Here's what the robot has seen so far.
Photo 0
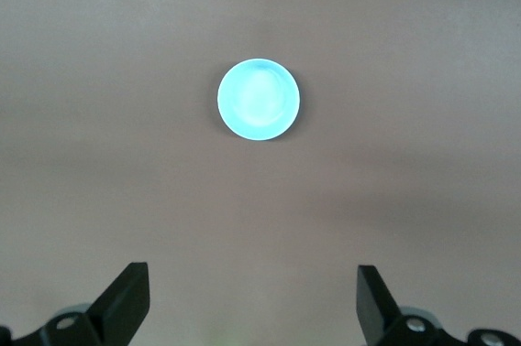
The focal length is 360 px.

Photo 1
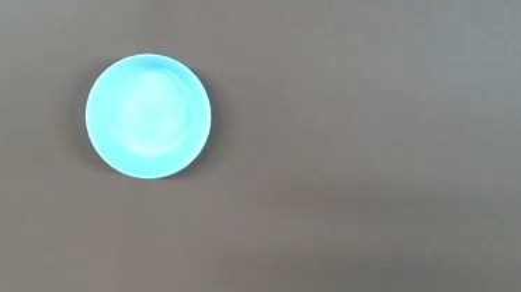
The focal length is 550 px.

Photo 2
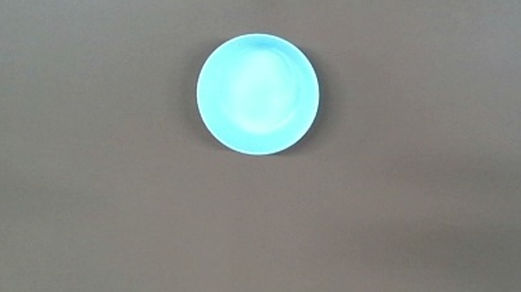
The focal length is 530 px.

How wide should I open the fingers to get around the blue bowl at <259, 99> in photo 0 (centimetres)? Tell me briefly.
My estimate is 12.3cm.

